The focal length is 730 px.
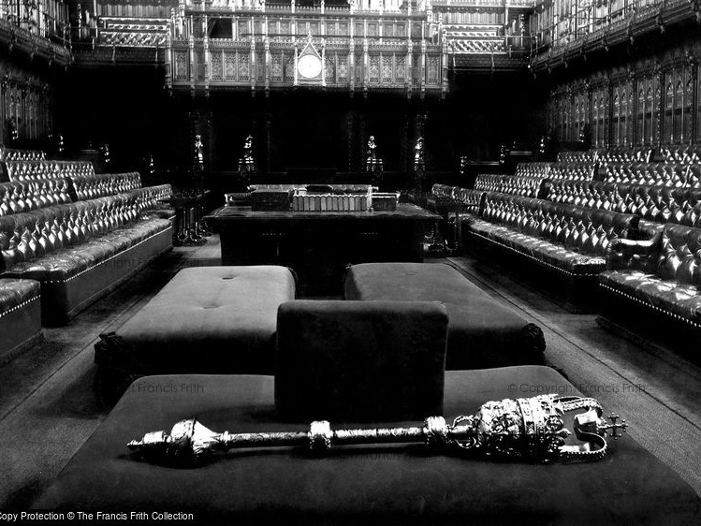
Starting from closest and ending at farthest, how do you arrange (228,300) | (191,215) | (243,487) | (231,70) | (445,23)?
(243,487) < (228,300) < (191,215) < (231,70) < (445,23)

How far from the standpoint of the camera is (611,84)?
44.3 ft

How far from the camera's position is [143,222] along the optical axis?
395 inches

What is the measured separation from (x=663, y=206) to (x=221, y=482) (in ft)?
19.7

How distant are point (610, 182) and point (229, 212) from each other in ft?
13.6

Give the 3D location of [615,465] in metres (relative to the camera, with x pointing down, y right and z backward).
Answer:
(0.53, 0.69, -1.90)

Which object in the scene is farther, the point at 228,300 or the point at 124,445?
the point at 228,300

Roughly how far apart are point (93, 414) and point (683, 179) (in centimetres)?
680

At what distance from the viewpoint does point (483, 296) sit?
15.4 feet

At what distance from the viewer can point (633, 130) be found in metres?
12.6

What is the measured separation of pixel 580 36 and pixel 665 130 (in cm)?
321

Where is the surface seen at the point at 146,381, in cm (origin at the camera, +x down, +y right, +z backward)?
(42, -72, -260)

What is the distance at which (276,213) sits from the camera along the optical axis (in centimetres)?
715

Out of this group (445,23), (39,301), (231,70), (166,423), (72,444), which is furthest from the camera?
(445,23)

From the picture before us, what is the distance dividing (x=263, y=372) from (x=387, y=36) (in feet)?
41.8

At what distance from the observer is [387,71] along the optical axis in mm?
15463

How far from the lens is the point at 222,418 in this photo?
2187 mm

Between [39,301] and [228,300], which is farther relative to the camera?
[39,301]

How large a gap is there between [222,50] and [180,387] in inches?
536

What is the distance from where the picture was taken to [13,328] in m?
4.87

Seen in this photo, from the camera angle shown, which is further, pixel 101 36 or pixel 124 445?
pixel 101 36

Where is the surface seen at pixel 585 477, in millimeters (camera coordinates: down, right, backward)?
(539, 589, -1825)

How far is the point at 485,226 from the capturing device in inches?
389
